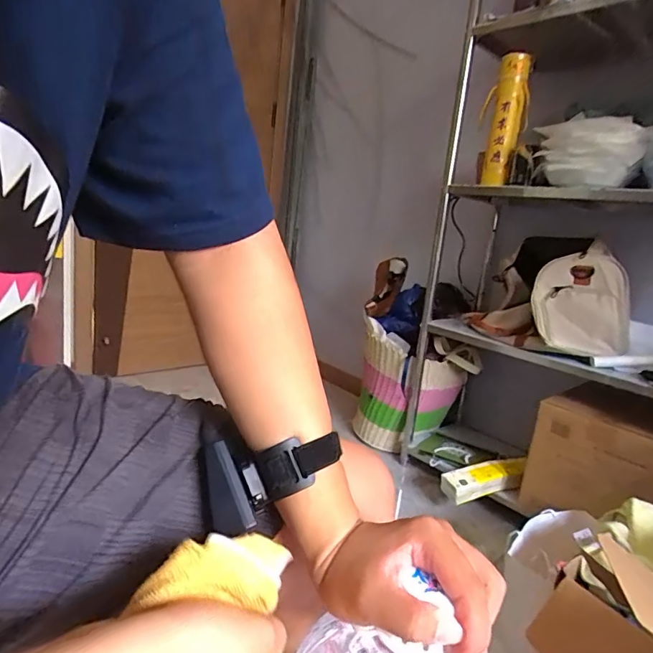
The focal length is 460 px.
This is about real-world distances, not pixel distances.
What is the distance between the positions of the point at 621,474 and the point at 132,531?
1025 millimetres

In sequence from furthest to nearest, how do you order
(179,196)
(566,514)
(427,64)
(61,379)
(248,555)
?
1. (427,64)
2. (566,514)
3. (61,379)
4. (179,196)
5. (248,555)

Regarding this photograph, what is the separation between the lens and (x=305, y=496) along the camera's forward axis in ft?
1.048

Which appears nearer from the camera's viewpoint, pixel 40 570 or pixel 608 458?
pixel 40 570

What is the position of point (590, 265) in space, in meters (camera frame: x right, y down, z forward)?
(0.616, -0.141, 1.081)

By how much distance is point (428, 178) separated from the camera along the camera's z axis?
4.488 feet

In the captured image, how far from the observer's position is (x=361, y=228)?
1.809 metres

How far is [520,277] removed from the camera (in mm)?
1287

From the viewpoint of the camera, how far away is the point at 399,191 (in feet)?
5.008

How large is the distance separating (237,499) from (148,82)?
0.902ft

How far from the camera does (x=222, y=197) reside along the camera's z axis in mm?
317

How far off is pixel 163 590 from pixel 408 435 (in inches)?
51.25

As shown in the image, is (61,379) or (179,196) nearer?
(179,196)

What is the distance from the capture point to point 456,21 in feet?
3.992

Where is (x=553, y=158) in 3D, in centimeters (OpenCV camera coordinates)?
(60.7, -45.0, 124.1)

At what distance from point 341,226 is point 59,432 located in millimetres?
1635

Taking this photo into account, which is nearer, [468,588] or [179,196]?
[468,588]

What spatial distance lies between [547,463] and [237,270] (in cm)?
107.1

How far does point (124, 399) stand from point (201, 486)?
100mm

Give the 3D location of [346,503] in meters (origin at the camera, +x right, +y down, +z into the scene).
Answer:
(0.015, 0.128, 0.335)

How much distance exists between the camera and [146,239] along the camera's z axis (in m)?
0.321

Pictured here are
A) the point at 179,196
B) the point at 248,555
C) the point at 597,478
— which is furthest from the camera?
the point at 597,478

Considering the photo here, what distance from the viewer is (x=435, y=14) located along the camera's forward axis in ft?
4.158
